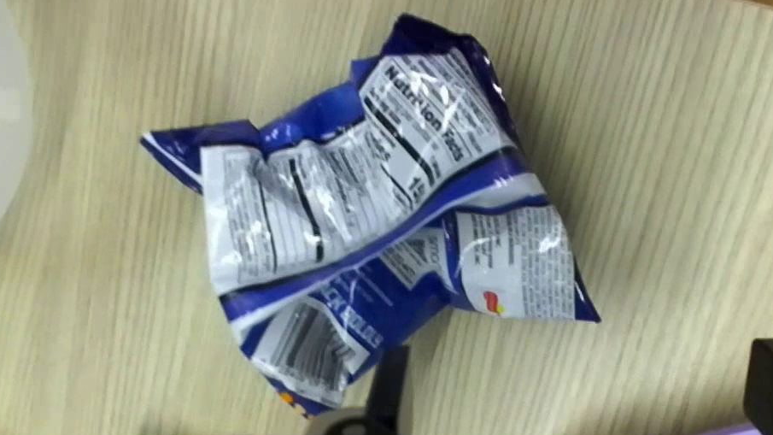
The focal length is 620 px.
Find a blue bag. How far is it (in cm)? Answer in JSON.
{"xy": [415, 196], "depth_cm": 21.0}
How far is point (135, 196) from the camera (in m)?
0.278
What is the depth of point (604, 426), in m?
0.270
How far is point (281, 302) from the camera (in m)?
0.211
